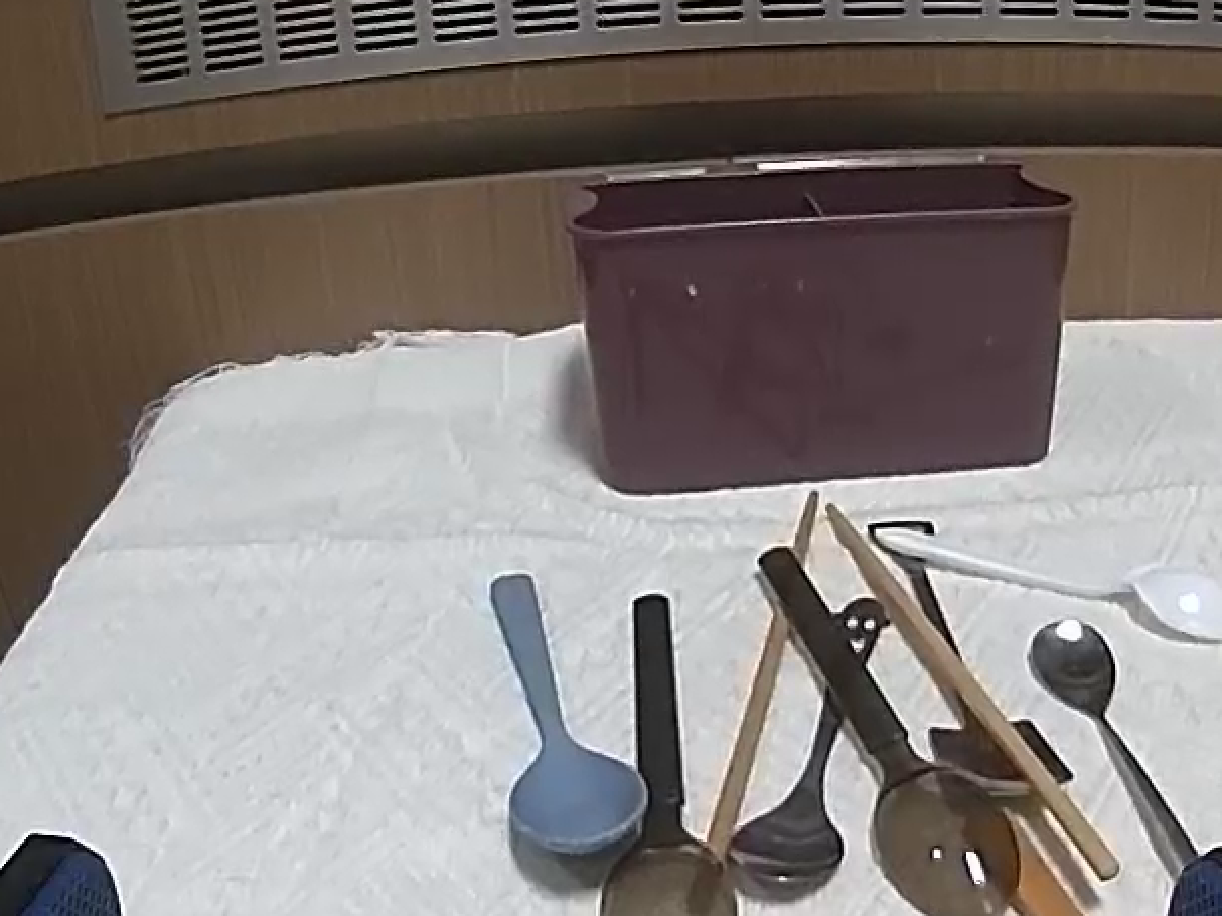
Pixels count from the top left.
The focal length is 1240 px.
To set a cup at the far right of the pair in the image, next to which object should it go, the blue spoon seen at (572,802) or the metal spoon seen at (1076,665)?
the metal spoon
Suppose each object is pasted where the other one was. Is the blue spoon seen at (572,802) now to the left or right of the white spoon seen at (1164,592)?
right
